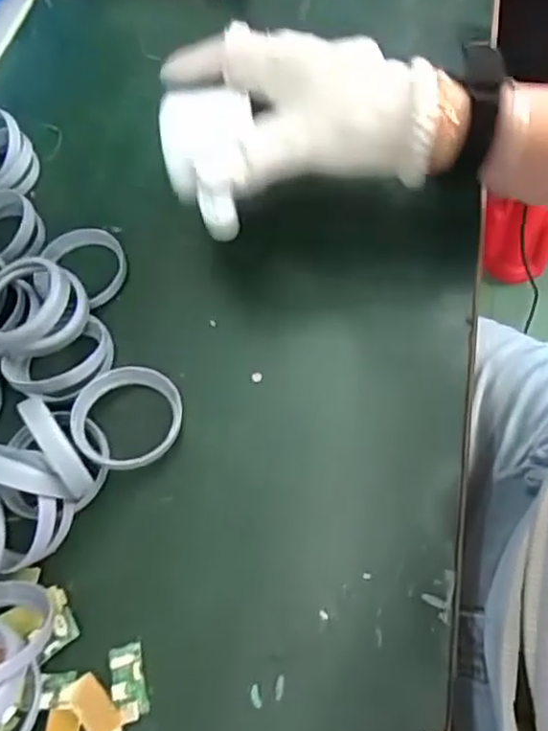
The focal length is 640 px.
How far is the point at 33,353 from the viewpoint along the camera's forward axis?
15.70 inches

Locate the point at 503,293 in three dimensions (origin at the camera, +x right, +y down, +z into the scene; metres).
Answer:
(0.450, -0.143, 1.203)

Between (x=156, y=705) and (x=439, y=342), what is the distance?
236 millimetres

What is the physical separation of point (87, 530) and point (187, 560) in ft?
0.19

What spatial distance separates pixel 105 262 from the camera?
1.476 feet

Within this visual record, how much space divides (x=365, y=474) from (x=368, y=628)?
2.86 inches

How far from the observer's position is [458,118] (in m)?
0.32

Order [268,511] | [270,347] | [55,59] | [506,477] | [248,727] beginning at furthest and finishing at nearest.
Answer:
[55,59] > [506,477] > [270,347] > [268,511] > [248,727]

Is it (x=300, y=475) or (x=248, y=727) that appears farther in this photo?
(x=300, y=475)

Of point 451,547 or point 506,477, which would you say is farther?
point 506,477

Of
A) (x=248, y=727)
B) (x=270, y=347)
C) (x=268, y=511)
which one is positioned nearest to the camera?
(x=248, y=727)

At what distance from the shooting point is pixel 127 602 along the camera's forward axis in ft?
1.15

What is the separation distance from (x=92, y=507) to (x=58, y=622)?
5.6 centimetres

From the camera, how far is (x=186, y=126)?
35.8 centimetres

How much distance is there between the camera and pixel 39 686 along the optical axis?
342 millimetres

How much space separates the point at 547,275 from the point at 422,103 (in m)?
1.00

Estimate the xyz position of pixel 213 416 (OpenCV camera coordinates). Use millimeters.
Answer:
(-33, 27, 379)

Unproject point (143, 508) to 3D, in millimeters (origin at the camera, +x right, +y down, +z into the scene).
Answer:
(-68, 74, 364)

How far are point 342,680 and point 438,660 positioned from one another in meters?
0.05

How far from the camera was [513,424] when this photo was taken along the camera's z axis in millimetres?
491

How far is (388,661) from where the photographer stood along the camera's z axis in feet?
1.04

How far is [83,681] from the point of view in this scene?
33.6 cm
